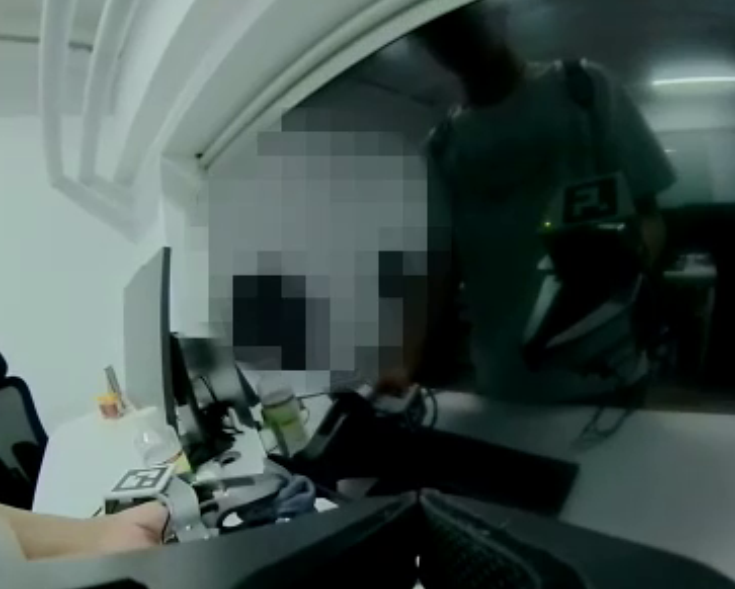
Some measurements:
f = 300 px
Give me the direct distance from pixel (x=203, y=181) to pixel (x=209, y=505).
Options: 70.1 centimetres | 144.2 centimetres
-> 144.2 centimetres
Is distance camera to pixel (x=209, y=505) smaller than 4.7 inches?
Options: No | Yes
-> No
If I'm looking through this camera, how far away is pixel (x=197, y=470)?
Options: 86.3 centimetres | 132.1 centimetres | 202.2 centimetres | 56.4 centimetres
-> 56.4 centimetres
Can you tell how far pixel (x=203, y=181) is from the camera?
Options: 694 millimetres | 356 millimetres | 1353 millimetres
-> 1353 millimetres
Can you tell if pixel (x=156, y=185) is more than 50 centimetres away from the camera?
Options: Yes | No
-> Yes
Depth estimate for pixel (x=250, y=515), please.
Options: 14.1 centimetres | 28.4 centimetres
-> 28.4 centimetres
